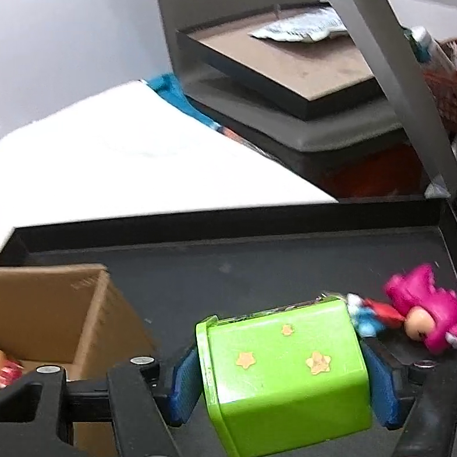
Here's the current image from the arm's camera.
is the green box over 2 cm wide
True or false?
true

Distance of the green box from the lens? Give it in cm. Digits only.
10.8

